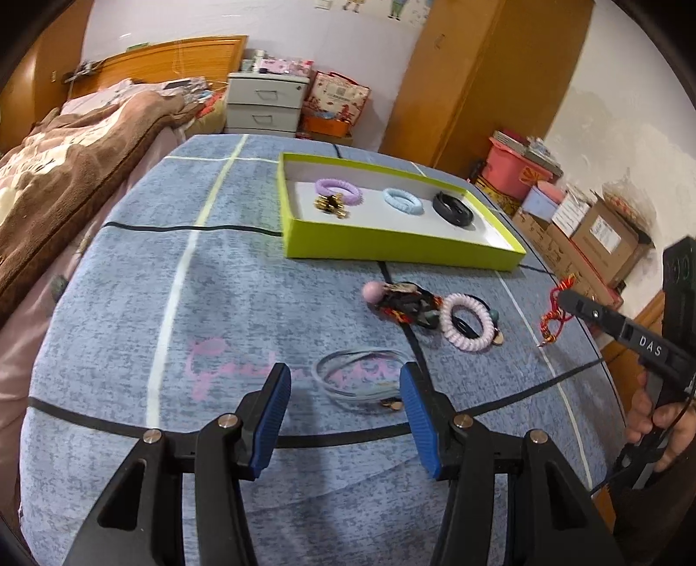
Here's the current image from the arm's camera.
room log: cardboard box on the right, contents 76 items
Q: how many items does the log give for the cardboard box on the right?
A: The log gives 76 items for that box.
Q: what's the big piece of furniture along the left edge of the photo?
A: It's a bed with a wooden headboard and a brown blanket on it.
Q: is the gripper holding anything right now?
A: No, the jaws are open and not holding anything.
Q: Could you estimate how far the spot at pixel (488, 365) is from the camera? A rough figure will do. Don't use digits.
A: one hundred eighty millimetres
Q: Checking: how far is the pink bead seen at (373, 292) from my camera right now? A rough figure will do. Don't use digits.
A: one hundred seventy-six millimetres
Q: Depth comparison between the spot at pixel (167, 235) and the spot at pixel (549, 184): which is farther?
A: the spot at pixel (549, 184)
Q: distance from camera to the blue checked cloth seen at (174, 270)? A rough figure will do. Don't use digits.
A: one hundred fifty-eight millimetres
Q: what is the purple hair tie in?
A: the shallow green and white box
